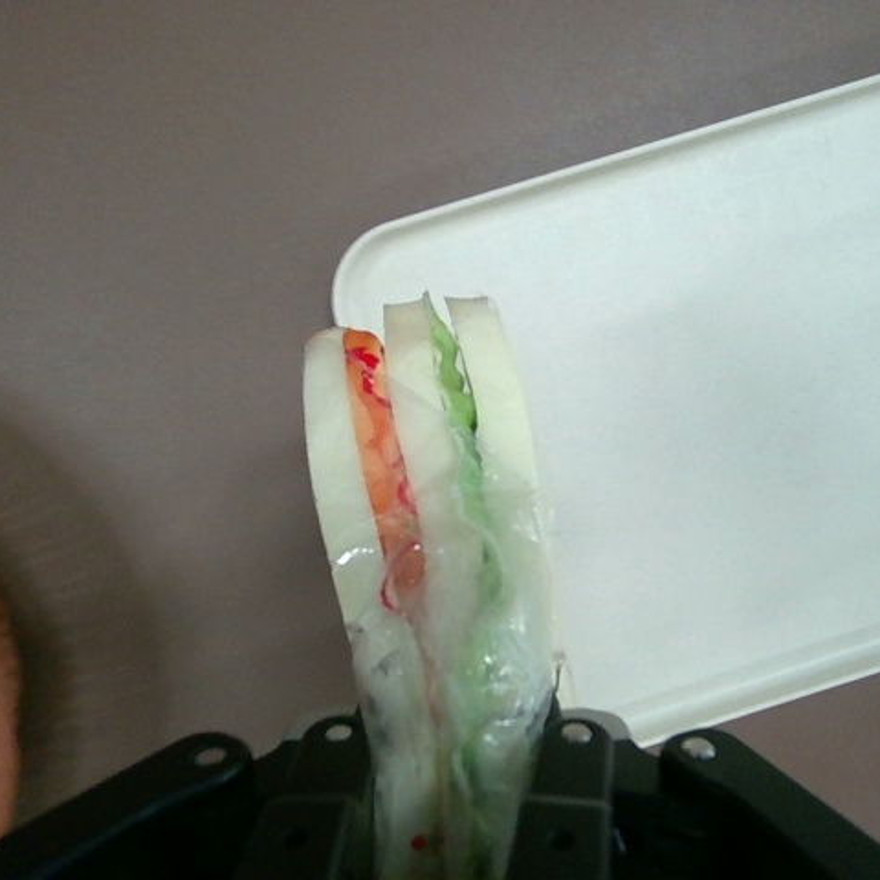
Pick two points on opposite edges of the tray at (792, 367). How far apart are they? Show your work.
True span ≈ 27.1 cm
Edges: (708, 130), (873, 673)
Apparent span = sqrt((873 - 708)^2 + (673 - 130)^2) = 568 px
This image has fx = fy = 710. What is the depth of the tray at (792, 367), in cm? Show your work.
Depth = focal length * true span / apparent span = 710 * 27.1 / 568 = 33.9 cm
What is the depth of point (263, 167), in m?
0.31
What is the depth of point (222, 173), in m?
0.30
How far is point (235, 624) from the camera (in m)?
0.33
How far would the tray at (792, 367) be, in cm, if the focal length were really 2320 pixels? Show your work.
Depth = focal length * true span / apparent span = 2320 * 27.1 / 568 = 110.7 cm
